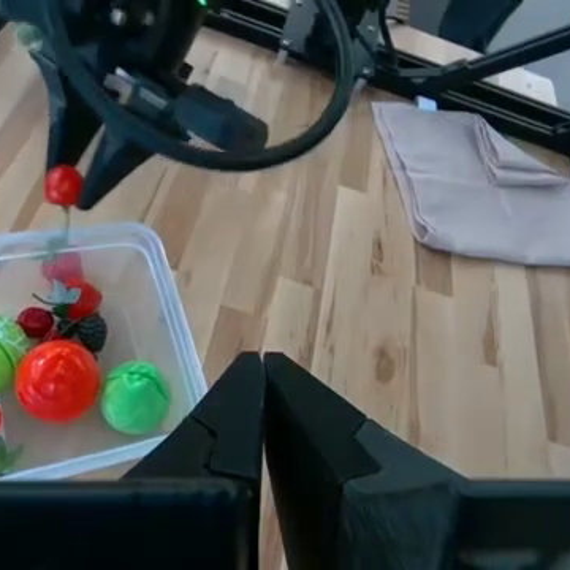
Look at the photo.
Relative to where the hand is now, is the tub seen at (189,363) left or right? Left.
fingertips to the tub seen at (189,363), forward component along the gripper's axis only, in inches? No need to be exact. 10 in.
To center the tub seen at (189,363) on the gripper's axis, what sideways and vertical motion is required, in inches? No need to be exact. 2 in to the left, 5 in down.
